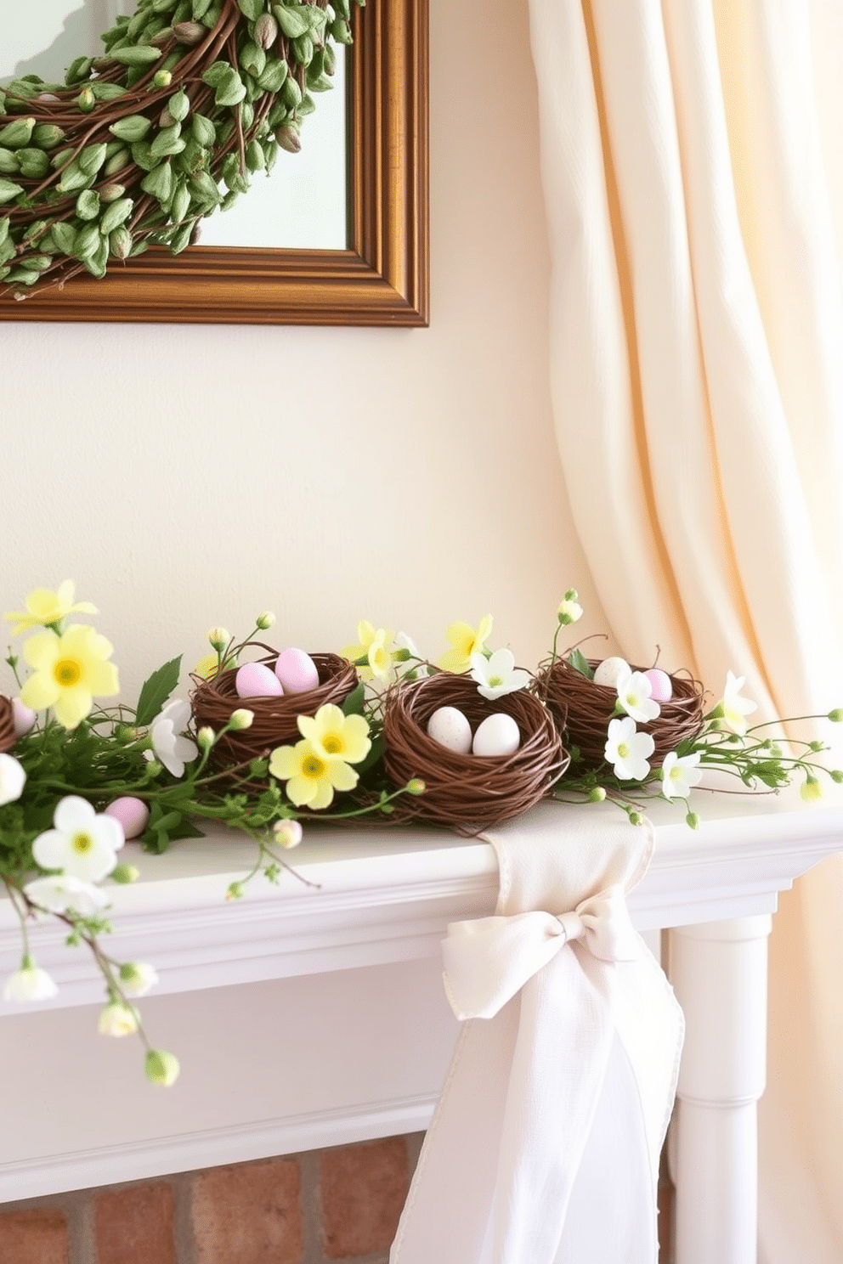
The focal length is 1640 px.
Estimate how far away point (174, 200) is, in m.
1.242
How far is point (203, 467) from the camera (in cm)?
137.8
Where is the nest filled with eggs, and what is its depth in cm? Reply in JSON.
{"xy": [471, 771], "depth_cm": 112.0}
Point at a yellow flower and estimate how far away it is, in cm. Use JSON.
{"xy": [69, 671], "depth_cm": 103.5}
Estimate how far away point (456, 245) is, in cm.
144.4
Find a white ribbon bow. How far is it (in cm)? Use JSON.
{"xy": [528, 948], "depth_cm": 111.9}
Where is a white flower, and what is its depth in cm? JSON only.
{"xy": [80, 841], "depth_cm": 95.9}
